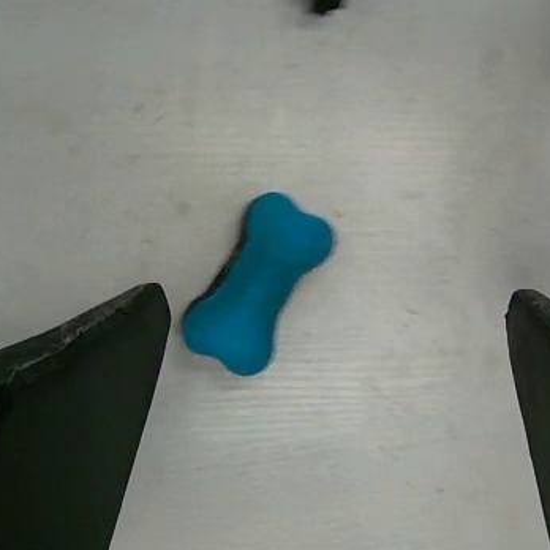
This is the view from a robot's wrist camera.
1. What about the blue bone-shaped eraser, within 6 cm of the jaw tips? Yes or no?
No
